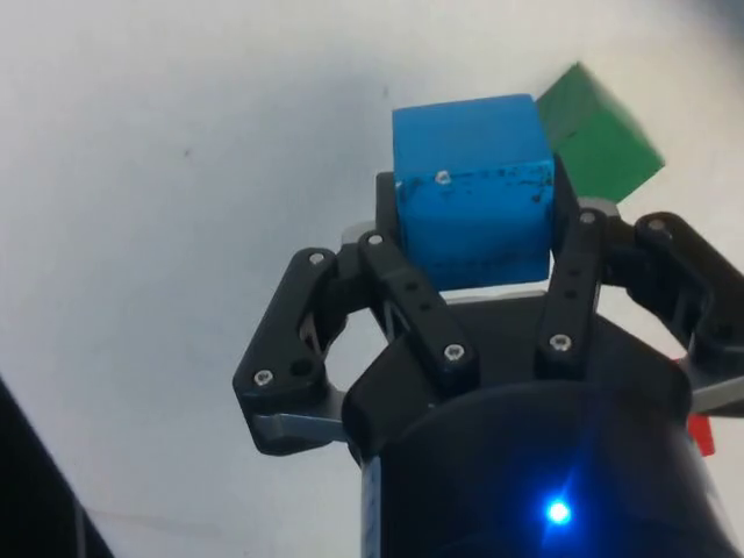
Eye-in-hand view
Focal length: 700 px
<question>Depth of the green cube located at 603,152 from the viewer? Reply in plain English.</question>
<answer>Seen from the camera, the green cube located at 603,152 lies at a depth of 0.335 metres.</answer>
